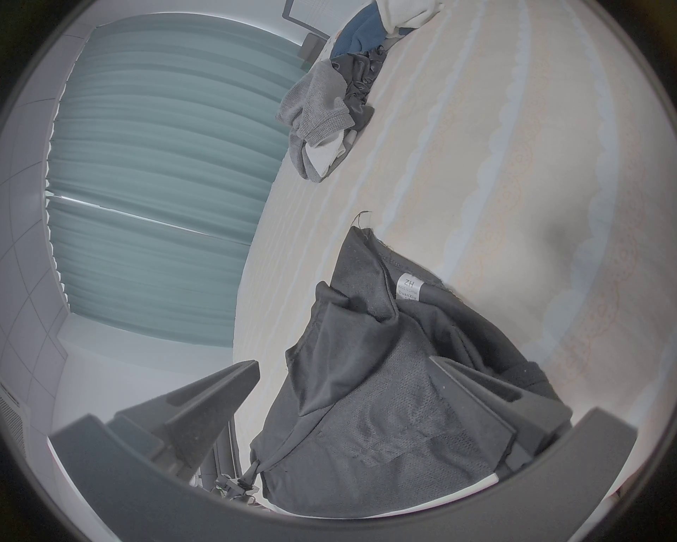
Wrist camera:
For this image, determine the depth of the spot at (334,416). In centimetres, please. approximately 14.8 centimeters
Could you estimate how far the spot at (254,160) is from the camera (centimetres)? approximately 121.0 centimeters
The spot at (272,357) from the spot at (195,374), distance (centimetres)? approximately 230.9 centimeters
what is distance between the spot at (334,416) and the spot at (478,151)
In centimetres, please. approximately 25.6 centimeters
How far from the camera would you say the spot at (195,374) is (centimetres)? approximately 167.5 centimeters
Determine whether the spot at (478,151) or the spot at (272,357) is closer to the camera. the spot at (478,151)
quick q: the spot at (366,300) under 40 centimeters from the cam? yes
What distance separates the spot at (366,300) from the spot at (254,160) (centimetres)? approximately 152.6 centimeters
